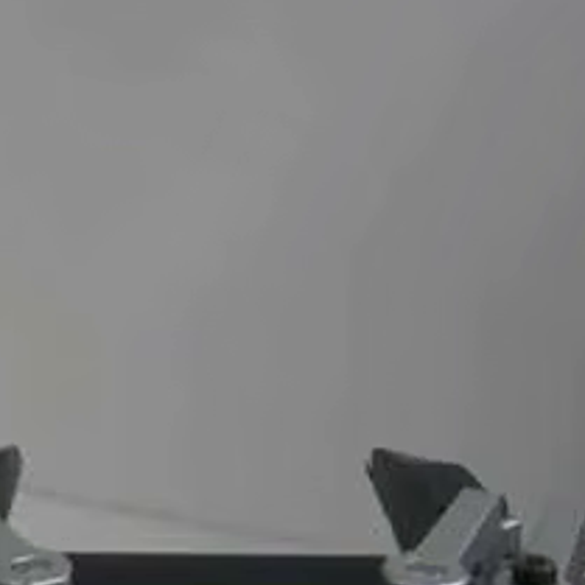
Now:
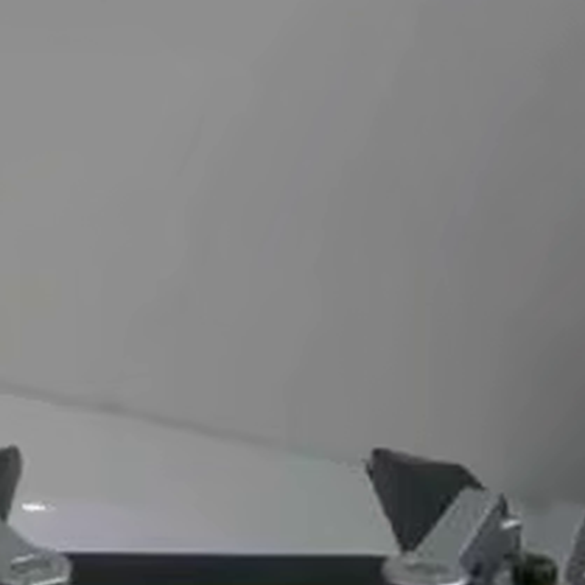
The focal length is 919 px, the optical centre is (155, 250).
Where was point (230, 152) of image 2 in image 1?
[274, 247]
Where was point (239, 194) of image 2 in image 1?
[285, 290]
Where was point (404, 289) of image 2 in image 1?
[465, 382]
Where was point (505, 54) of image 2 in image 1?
[560, 134]
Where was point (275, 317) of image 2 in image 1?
[329, 415]
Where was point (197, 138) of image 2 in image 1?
[239, 234]
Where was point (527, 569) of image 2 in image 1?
on the gripper
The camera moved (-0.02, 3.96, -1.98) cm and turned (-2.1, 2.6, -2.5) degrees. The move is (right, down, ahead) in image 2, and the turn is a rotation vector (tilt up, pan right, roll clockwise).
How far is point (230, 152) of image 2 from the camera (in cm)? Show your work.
In image 1: (274, 247)
Lens distortion: small
Corrected for the turn = (274, 247) rotated by (2.1, -2.6, 2.5) degrees = (233, 218)
Disparity in y = 218 - 152 = 66 px
Pixels from centre = 218 - 250 = -32 px
Depth = (focal length * move down - pixels from centre * move ahead) / disparity = (919 * 3.96 - (-32) * (-1.98)) / 66 = (3639.24 - 63.36) / 66 = 3575.88 / 66 = 54.2 cm
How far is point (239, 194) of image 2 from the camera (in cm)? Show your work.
In image 1: (285, 290)
Lens distortion: small
Corrected for the turn = (285, 290) rotated by (2.1, -2.6, 2.5) degrees = (241, 261)
Disparity in y = 261 - 194 = 67 px
Pixels from centre = 261 - 250 = 11 px
Depth = (focal length * move down - pixels from centre * move ahead) / disparity = (919 * 3.96 - 11 * (-1.98)) / 67 = (3639.24 - (-21.78)) / 67 = 3661.02 / 67 = 54.6 cm
